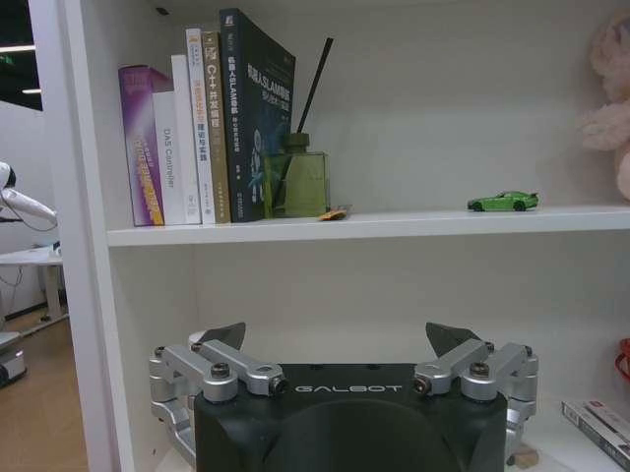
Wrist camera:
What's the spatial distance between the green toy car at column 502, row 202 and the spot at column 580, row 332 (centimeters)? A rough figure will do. Roughly 35cm
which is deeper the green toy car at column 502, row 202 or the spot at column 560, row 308 The spot at column 560, row 308
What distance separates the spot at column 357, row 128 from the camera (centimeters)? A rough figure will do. Roughly 64cm
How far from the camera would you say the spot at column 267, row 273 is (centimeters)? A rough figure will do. Roughly 69cm
